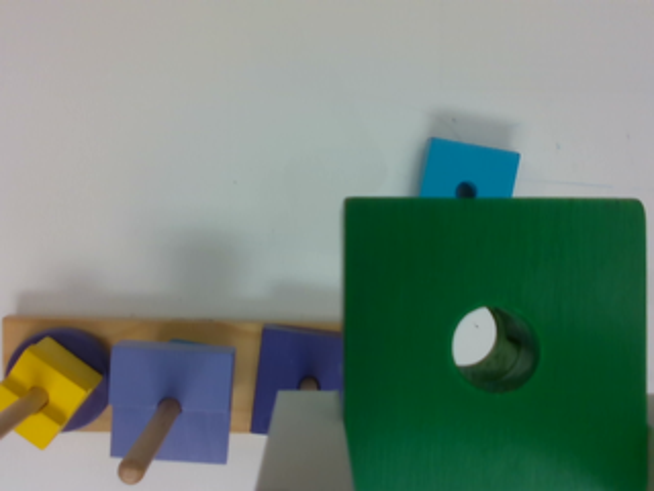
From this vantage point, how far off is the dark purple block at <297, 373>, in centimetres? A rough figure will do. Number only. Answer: 46
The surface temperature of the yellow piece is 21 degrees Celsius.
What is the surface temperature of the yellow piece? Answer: 21 degrees Celsius.
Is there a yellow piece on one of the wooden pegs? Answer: Yes, there is.
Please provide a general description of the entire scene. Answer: A large green block with a round hole is held close to the camera above a white surface. Below it, a wooden base with pegs holds yellow and purple pieces. A bright blue block with a hole lies separately on the surface.
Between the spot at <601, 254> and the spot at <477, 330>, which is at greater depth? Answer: spot at <477, 330>
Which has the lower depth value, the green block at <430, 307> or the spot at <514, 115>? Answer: green block at <430, 307>
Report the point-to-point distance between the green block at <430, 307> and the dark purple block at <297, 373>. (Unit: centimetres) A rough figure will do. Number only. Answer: 37
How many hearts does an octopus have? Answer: An octopus has three hearts.
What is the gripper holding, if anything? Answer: A green block with a hole.
